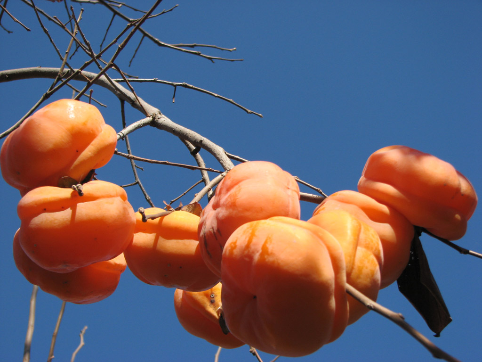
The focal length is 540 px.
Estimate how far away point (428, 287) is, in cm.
34.5
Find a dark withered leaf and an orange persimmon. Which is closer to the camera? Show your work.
Dark withered leaf: at (423, 290), depth ≈ 34.7 cm
Orange persimmon: at (284, 286), depth ≈ 26.6 cm
Depths: 26.6 < 34.7
Answer: orange persimmon
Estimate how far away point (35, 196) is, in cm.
33.3
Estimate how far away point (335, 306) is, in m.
0.275
